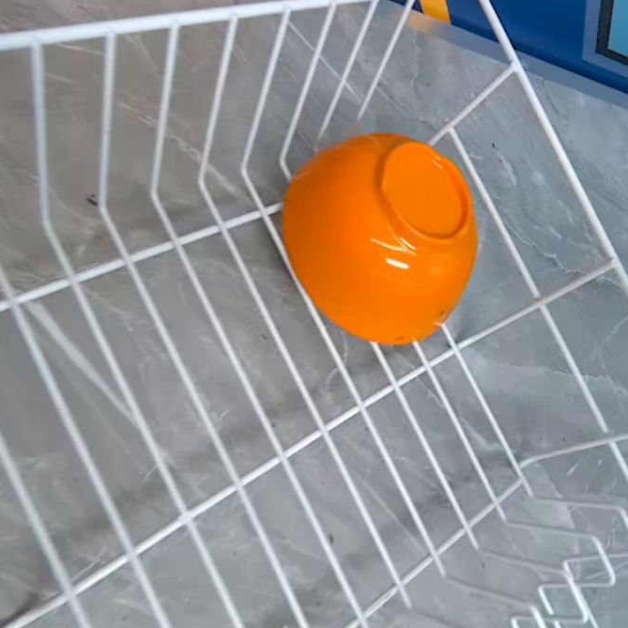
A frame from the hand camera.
Can you estimate how wide the orange bowl actually is, in cm? Round it.

11 centimeters

What distance separates the orange bowl from the camera, in cm? Round it.

32 centimeters

